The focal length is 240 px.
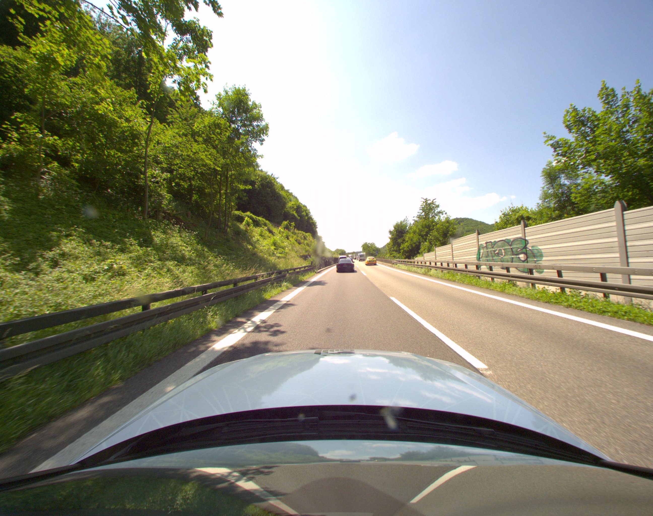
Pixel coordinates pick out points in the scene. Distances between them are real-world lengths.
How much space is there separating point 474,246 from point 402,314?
12584 millimetres

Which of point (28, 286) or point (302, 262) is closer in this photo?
point (28, 286)

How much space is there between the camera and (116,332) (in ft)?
11.9

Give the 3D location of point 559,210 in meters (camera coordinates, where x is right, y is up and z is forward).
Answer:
(12.31, 2.48, 13.17)

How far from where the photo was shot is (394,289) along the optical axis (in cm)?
1149

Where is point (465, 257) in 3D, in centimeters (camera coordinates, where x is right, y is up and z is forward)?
(974, -7, 1772)

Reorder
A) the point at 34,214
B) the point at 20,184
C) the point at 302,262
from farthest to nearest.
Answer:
the point at 302,262 → the point at 20,184 → the point at 34,214

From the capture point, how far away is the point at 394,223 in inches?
1996

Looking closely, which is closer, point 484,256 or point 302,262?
point 484,256

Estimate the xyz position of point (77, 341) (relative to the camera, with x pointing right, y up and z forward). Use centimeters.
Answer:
(-323, -106, 312)

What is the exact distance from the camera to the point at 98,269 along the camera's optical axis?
8.19 meters

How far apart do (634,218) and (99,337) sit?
1317 cm

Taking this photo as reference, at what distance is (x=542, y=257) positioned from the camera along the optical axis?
1081 centimetres

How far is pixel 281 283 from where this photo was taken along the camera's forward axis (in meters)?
13.1

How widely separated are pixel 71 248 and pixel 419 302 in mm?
12418

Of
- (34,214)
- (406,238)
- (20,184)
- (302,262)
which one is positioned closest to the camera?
(34,214)

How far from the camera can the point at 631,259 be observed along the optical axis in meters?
7.49

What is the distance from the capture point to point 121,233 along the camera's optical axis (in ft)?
39.3

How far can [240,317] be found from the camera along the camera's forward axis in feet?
21.2

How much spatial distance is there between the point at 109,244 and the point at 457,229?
28871mm

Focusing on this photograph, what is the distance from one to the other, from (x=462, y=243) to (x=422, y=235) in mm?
29059

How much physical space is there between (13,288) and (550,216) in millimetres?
21510

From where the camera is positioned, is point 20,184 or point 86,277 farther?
point 20,184
